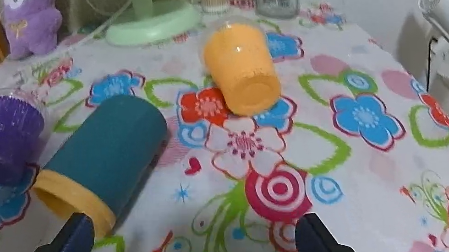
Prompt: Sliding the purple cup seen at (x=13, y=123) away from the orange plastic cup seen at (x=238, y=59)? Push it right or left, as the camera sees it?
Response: left

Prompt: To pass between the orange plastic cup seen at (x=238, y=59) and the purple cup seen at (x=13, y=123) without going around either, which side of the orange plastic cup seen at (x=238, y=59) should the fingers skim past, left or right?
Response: left

